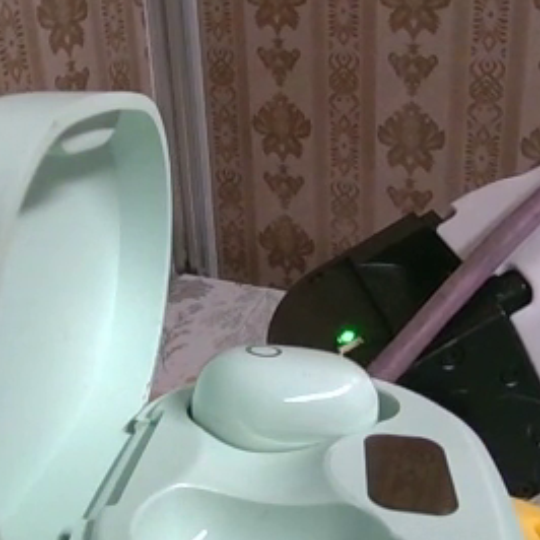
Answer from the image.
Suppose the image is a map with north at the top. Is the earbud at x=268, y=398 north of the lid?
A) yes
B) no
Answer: B)
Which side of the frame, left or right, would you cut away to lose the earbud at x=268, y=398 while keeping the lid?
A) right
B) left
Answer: A)
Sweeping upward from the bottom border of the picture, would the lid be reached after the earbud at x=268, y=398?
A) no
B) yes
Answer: B)
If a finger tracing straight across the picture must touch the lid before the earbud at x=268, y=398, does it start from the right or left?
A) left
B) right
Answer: A)
